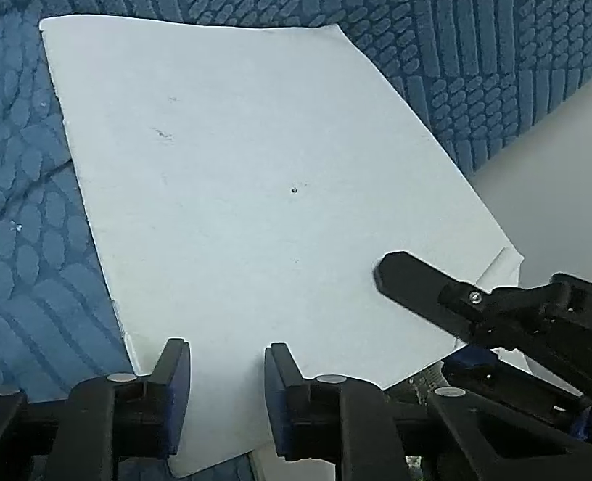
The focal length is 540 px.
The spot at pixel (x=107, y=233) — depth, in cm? ~18.9 cm.
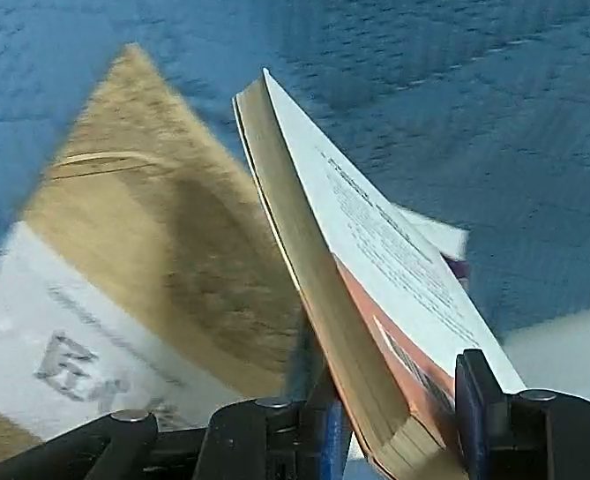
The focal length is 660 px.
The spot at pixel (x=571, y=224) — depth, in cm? ~59.4 cm.
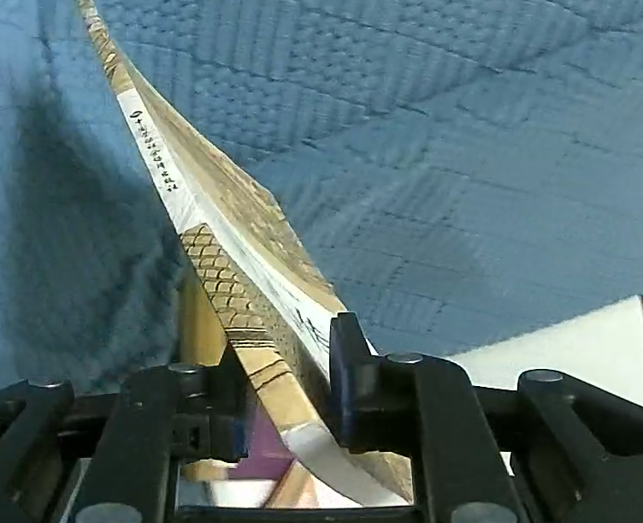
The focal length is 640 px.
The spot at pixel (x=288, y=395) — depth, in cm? ~11.8 cm.
